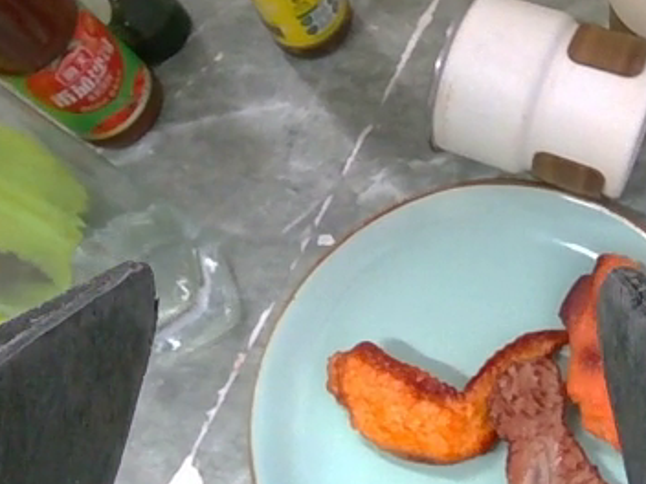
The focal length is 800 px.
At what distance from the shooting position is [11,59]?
0.36 m

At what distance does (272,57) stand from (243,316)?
14.1 cm

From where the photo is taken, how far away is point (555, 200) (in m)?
0.33

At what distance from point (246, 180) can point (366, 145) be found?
6.4 cm

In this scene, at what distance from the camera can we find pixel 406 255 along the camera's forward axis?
355 millimetres

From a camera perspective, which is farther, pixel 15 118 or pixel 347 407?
pixel 347 407

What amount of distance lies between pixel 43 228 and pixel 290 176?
15.6 cm

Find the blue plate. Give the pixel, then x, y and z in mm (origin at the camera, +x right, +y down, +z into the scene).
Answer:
(421,277), at (44, 15, 353)

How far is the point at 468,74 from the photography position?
311 millimetres

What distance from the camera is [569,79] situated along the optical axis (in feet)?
0.98

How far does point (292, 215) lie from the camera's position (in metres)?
0.40

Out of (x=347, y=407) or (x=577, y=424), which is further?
(x=347, y=407)

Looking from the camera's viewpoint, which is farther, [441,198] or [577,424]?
[441,198]

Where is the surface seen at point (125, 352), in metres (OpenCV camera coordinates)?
(-0.033, 0.018, 0.140)

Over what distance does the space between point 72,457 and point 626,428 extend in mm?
84

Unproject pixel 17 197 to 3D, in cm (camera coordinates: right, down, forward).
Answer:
(-9.3, -1.4, 25.5)

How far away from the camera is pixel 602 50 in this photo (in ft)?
0.98

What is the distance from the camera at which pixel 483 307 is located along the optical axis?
13.46 inches
